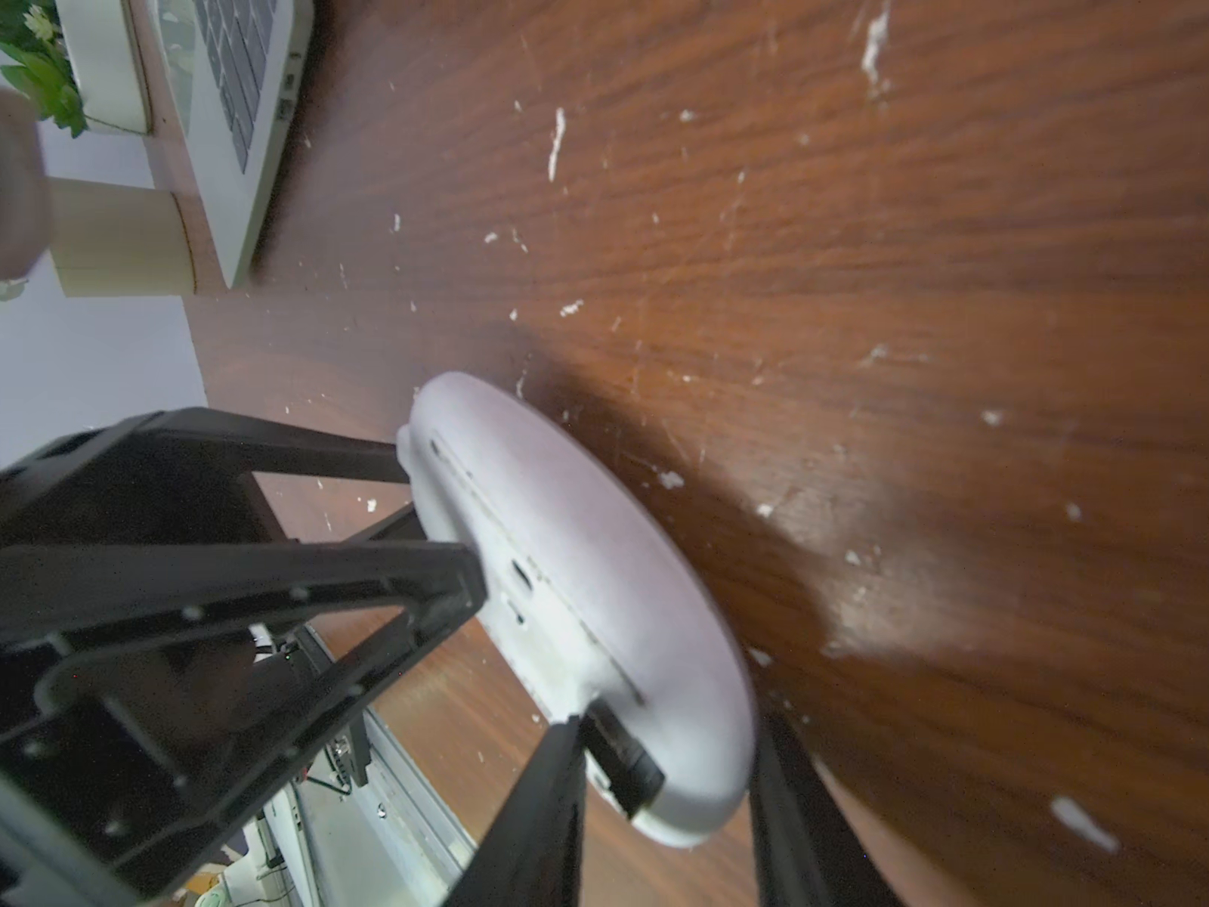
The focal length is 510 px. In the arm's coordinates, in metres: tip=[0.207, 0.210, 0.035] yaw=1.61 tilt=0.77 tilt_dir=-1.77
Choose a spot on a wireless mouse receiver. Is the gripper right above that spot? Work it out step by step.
Wireless mouse receiver: at (621, 753)
Where the gripper would land: (652, 747)
Error right in the picture ≈ -0.001 m
Error up in the picture ≈ 0.003 m
Picture right, in the arm's axes = (cos(yaw), sin(yaw)) = (cos(1.61), sin(1.61)) = (-0.039, 0.999)
Picture up, in the arm's axes = (-sin(yaw), cos(yaw)) = (-0.999, -0.039)
Move = error right * picture right + error up * picture up = -0.001 * (-0.039, 0.999) + 0.003 * (-0.999, -0.039) = (-0.003, -0.001) m
New position = tip + move = (0.207, 0.210) + (-0.003, -0.001) = (0.204, 0.209) m
Distance to move = sqrt((-0.003)^2 + (-0.001)^2) = 0.003 m
Lined up (within 0.02 m)? 0.003 < 0.02, so yes
